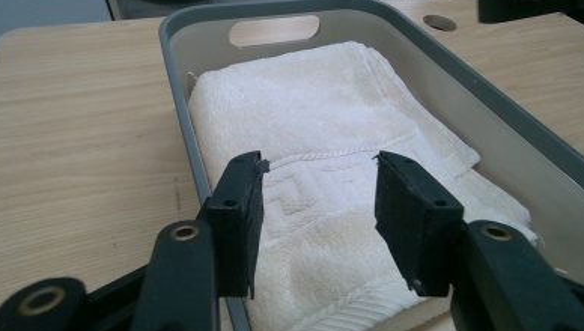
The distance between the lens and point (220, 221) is 7 cm.
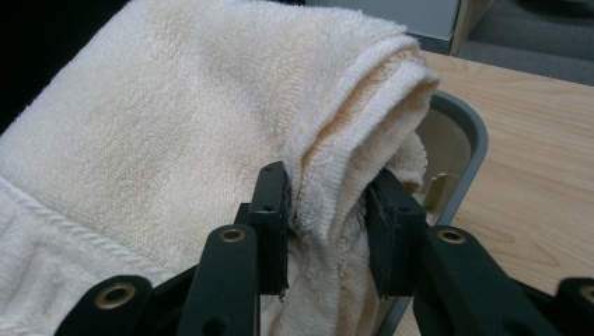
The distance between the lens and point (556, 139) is 24 cm.
